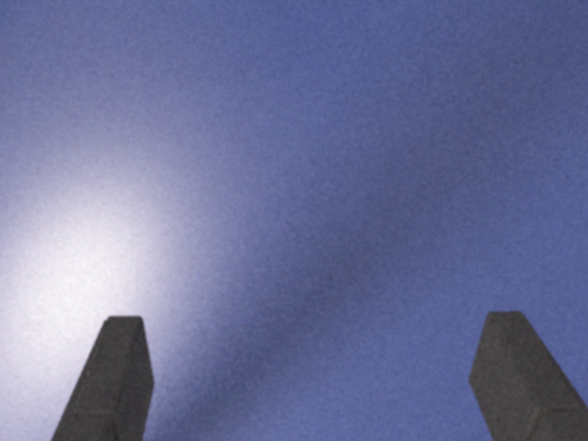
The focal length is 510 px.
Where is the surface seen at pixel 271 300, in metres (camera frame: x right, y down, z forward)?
(-0.012, 0.039, 0.255)

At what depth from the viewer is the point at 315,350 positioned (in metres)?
0.276

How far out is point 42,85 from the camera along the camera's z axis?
0.624 feet

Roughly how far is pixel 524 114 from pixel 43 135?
0.632 ft

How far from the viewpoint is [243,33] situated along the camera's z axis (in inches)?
7.08

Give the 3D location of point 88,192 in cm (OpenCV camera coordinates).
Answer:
(-9.0, -1.2, 21.8)

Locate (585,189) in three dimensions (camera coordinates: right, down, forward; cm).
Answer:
(12.2, -1.3, 21.9)

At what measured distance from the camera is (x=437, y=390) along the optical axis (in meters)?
0.294

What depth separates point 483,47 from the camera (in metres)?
0.184

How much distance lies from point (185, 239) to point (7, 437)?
0.660 feet

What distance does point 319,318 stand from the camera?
0.861 feet

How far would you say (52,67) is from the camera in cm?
18.6

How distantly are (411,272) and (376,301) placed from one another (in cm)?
2.4

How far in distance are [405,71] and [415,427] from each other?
0.716 ft

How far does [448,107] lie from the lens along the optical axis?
7.77 inches

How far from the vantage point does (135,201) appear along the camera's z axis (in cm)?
22.1
